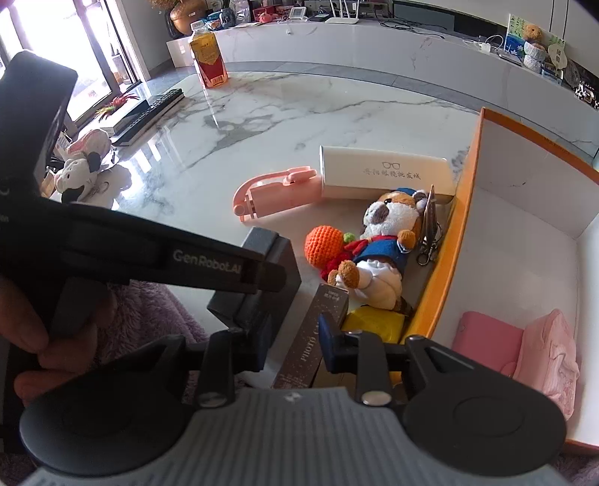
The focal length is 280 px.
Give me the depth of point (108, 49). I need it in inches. 67.3 in.
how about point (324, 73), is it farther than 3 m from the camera Nope.
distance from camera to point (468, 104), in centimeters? 116.4 cm.
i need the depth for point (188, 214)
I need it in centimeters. 34.7 cm.
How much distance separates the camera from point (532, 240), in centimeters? 25.5 cm.
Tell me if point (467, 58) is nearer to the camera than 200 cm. Yep.
